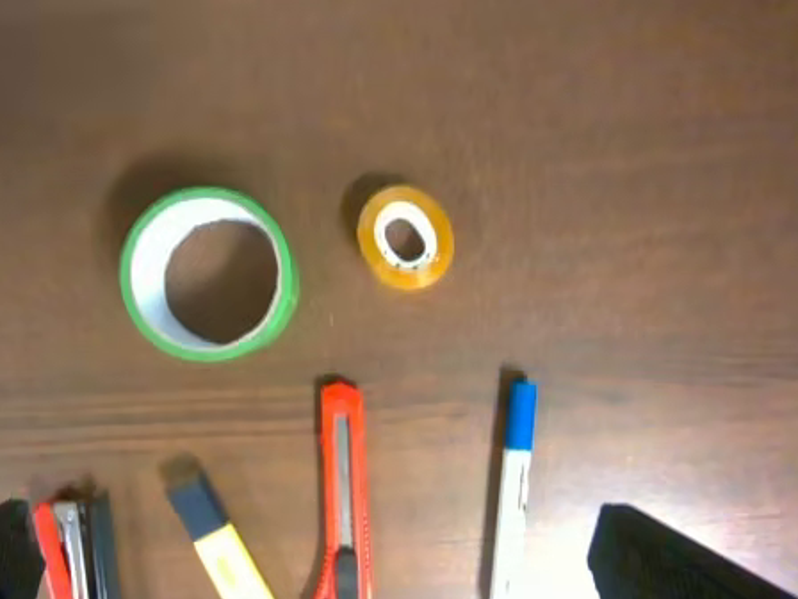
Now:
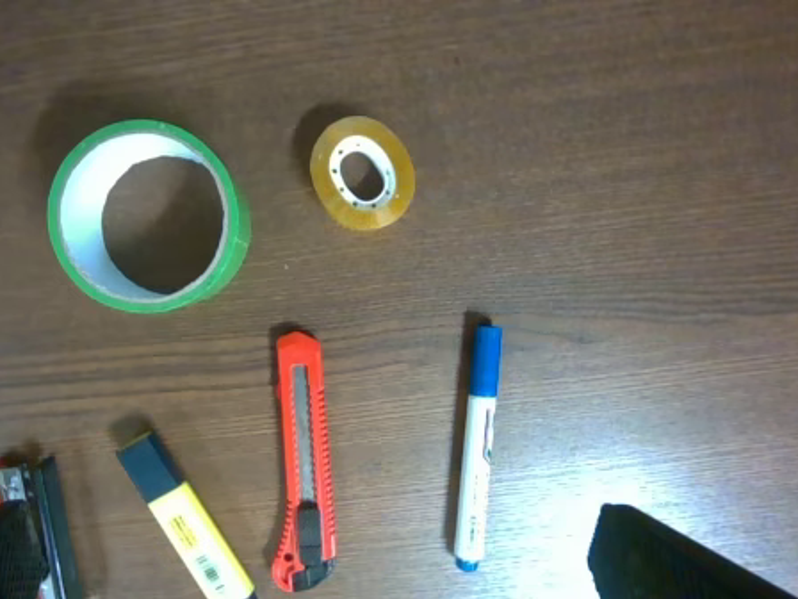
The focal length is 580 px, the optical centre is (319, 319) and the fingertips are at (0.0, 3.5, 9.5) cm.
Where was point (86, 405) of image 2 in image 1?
[140, 445]
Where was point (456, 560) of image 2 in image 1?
out of view
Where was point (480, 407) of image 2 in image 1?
[514, 461]
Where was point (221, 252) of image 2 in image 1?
[274, 307]
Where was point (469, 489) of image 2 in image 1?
[504, 542]
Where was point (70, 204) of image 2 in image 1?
[139, 260]
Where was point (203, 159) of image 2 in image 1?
[260, 222]
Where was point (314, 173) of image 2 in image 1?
[361, 237]
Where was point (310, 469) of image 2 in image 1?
[349, 516]
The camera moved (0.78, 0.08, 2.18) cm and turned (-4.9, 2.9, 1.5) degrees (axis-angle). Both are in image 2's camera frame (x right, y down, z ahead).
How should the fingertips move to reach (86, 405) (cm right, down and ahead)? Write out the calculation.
Match in image 1: (140, 445)
Lens distortion: small
With the camera's turn undone = (140, 445) rotated by (4.9, -2.9, -1.5) degrees = (113, 401)
Disparity in x = 113 - 86 = 27 px
Pixels from centre = 113 - 319 = -206 px
Depth = (focal length * move right - pixels from centre * move ahead) / disparity = (580 * 0.78 - (-206) * 2.18) / 27 = (452.4 - (-449.08)) / 27 = 901.48 / 27 = 33.4 cm
Right of the camera = (x - centre x) * depth / focal length = (86 - 319) * 33.4 / 580 = -13.4 cm
Down from the camera = (y - centre y) * depth / focal length = (405 - 319) * 33.4 / 580 = 5.0 cm
Offset = (right, down, depth) - fingertips = (-13.4, 5.0, 33.4) - (0.0, 3.5, 9.5) = (-13.4, 1.5, 23.9) cm
Is that point where the fingertips would close? no
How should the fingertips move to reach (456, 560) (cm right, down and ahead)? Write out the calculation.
Match in image 1: out of view, so can't triangulate
Depth by eye ~ 32.8 cm
Right of the camera = (x - centre x) * depth / focal length = (456 - 319) * 32.8 / 580 = 7.7 cm
Down from the camera = (y - centre y) * depth / focal length = (560 - 319) * 32.8 / 580 = 13.6 cm
Offset = (right, down, depth) - fingertips = (7.7, 13.6, 32.8) - (0.0, 3.5, 9.5) = (7.7, 10.1, 23.3) cm
Is that point where the fingertips would close? no
